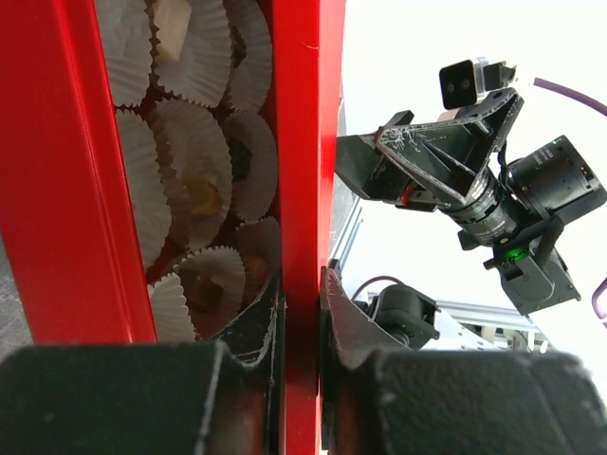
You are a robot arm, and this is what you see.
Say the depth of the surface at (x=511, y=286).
~37.0 centimetres
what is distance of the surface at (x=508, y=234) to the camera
~36.5 centimetres
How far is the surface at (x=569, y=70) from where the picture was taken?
~51.9 centimetres
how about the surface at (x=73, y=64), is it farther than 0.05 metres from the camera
Yes
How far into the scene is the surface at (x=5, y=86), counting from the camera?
~10.5 centimetres
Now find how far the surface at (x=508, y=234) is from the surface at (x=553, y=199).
~5.1 centimetres
